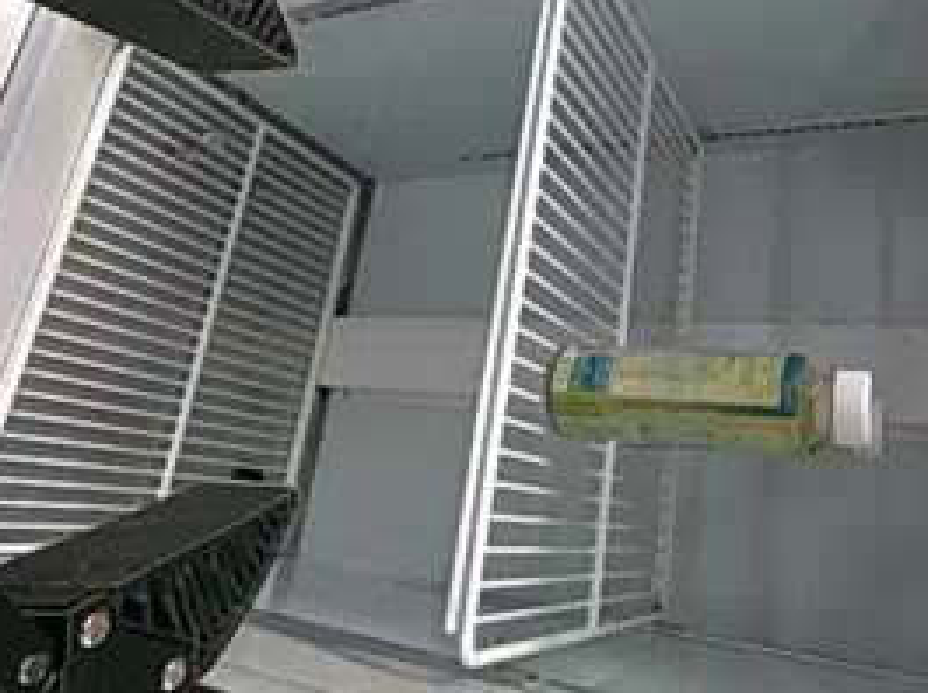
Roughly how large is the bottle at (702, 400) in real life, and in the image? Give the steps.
Actual size ≈ 18.1 cm
Edge pixels: (547, 393), (873, 408)
Apparent size = √((873 - 547)² + (408 - 393)²) = 326 px
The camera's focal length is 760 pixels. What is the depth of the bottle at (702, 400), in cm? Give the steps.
Distance = focal length × actual size / apparent size = 760 × 18.1 / 326 = 42.2 cm
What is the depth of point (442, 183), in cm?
94.4
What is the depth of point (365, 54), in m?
0.70
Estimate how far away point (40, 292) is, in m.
0.61
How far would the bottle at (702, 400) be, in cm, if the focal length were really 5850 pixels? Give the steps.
Distance = focal length × actual size / apparent size = 5850 × 18.1 / 326 = 324.8 cm
